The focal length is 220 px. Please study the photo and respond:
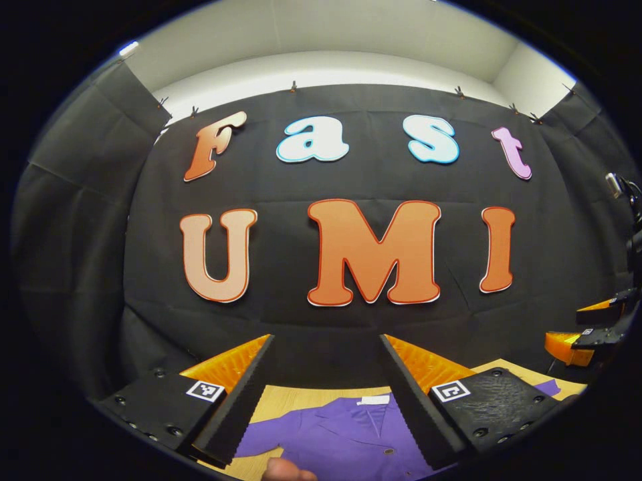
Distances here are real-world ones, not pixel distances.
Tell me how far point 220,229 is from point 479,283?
0.873 m

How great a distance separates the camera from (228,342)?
24.37 inches

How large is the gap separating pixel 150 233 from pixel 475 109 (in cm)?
155.3

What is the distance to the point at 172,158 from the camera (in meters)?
0.740

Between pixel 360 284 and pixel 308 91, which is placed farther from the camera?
pixel 308 91

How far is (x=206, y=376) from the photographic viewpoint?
79 mm

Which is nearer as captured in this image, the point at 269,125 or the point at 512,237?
the point at 512,237

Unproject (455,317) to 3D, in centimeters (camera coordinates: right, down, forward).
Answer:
(42.1, 27.4, 53.5)

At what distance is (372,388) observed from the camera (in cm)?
58.8

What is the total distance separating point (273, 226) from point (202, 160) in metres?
0.466

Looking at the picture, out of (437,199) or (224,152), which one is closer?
(437,199)

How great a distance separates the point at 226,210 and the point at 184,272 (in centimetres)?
30.2

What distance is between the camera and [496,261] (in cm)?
53.5

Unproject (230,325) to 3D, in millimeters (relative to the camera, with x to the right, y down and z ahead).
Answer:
(-307, 322, 622)

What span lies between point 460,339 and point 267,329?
63.9 centimetres

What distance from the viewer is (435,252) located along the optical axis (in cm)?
56.3

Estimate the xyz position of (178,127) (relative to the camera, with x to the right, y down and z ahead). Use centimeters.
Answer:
(-73.8, -66.1, 76.5)

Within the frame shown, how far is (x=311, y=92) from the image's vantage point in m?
0.693

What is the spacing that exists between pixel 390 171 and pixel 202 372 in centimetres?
68.7

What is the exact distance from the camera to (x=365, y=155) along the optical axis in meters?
0.633

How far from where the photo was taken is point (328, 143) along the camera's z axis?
655mm
